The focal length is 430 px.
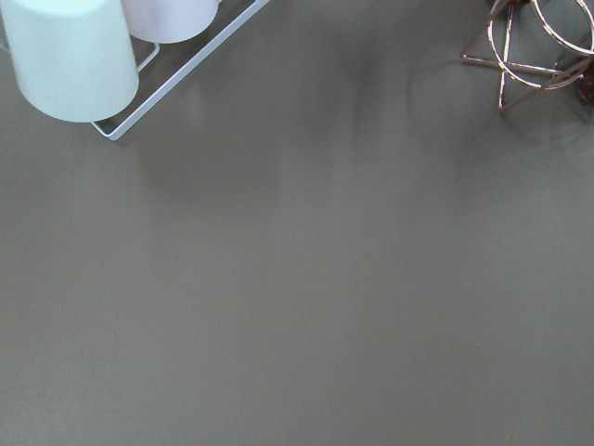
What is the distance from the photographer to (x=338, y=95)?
37.8 centimetres

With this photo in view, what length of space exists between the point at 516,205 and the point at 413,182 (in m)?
0.093

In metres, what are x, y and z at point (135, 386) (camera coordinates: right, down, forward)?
(-0.136, 0.136, 0.363)

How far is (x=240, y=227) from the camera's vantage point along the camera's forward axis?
1.217 feet

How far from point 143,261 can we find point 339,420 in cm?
21.4

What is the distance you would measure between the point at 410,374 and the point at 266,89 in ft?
0.903

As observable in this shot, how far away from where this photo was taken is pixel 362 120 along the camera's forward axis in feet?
1.239

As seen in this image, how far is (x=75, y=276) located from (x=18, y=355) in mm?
81

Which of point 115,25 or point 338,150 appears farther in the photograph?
point 338,150

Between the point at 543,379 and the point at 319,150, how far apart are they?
27.7 cm

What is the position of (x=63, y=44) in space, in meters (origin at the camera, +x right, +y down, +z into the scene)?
(-0.137, -0.107, 0.253)

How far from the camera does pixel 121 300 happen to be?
0.365m

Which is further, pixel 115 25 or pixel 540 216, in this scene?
pixel 540 216

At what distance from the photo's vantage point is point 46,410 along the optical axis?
36.0 cm

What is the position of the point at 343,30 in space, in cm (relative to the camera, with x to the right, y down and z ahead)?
(4.1, -17.3, 38.1)

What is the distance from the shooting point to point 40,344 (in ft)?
1.188

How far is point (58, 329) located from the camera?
363mm

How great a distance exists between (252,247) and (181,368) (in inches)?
4.64

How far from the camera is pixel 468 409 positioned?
369 mm

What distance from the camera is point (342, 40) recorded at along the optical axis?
1.249 feet

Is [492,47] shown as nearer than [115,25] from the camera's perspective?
No
